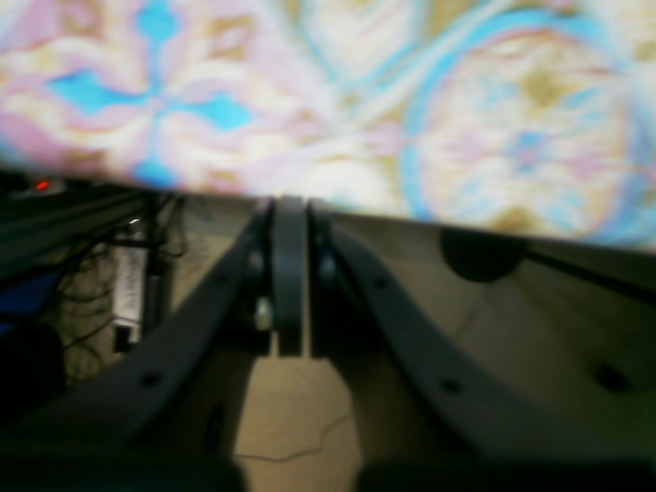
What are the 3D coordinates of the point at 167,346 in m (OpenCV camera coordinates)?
(-0.028, 0.018, 0.063)

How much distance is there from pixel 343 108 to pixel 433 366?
91mm

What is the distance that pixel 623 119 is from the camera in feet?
0.461

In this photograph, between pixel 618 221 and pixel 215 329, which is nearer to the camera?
pixel 215 329

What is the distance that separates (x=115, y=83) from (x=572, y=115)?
0.153 m

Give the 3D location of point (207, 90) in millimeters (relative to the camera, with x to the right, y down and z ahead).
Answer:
(-39, -50, 117)

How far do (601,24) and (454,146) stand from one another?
6.3cm

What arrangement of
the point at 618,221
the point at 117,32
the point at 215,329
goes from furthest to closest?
the point at 618,221 > the point at 117,32 > the point at 215,329

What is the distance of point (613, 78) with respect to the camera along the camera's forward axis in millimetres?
137

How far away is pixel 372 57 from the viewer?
0.400 ft

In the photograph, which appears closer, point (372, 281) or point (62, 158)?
point (372, 281)

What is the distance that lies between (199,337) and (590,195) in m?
0.146

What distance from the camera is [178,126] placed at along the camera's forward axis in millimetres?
118

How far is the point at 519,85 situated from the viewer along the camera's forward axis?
131 millimetres

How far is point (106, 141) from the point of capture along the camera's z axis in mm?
115

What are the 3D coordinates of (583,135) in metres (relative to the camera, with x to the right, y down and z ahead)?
(0.089, -0.039, 0.139)

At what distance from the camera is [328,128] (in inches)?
4.97

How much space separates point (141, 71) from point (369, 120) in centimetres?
7.5

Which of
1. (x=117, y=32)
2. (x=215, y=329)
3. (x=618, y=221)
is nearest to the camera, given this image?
(x=215, y=329)

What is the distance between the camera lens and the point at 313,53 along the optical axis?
119mm

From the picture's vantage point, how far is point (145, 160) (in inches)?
4.67

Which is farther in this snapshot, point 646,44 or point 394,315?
point 646,44

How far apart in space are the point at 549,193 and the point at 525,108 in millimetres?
32
